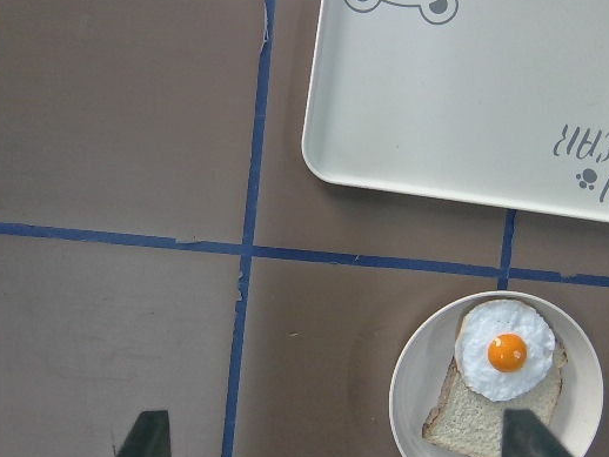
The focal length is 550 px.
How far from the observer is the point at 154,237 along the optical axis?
1.587 feet

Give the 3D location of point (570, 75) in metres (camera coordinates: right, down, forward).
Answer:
(0.244, -0.140, 0.506)

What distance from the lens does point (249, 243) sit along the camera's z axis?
19.35 inches

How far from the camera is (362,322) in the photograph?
506mm

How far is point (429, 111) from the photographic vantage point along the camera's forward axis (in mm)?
496

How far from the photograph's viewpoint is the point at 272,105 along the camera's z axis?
48.5cm

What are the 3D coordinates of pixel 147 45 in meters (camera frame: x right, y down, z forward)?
(-0.137, -0.160, 0.471)

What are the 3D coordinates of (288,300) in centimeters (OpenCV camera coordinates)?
(-1.5, 6.6, 49.8)

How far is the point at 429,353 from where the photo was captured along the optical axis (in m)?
0.509

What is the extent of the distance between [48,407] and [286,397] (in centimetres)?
21.5

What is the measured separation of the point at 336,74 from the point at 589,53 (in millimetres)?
234

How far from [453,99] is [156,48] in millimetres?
267

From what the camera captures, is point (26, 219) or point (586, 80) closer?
point (26, 219)

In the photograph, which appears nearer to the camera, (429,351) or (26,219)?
(26,219)

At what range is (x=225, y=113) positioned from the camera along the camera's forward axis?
0.481 m

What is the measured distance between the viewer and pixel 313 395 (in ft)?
1.661

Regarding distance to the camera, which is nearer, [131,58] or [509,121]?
[131,58]

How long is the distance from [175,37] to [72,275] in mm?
229

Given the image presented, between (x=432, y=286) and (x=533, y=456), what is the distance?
38.7 cm

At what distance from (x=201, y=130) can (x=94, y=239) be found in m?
0.135

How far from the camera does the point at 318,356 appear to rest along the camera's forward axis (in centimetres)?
50.4
